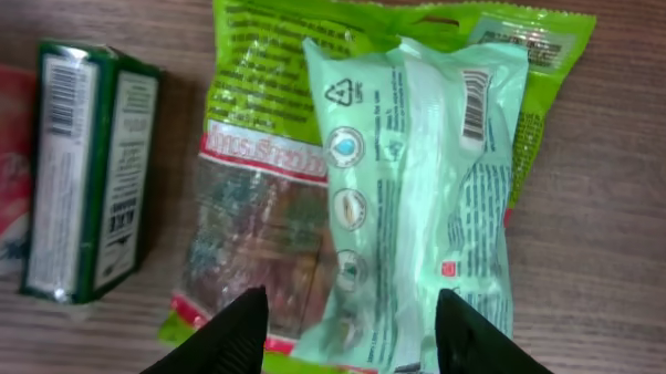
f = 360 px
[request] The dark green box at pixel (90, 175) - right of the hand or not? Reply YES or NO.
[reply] NO.
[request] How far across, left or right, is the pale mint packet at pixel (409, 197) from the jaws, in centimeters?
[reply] Right: 1.8 cm.
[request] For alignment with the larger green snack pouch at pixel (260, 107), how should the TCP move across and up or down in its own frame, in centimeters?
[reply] Left: 3.3 cm / up: 3.9 cm.
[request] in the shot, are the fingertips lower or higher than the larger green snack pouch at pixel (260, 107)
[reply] Lower.
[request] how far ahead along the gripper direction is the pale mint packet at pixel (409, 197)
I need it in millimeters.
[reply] 26 mm.
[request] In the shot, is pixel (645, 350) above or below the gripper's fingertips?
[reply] Below.
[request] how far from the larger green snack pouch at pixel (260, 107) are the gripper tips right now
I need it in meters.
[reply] 0.076 m.
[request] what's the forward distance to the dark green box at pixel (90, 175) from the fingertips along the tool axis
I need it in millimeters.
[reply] 41 mm.
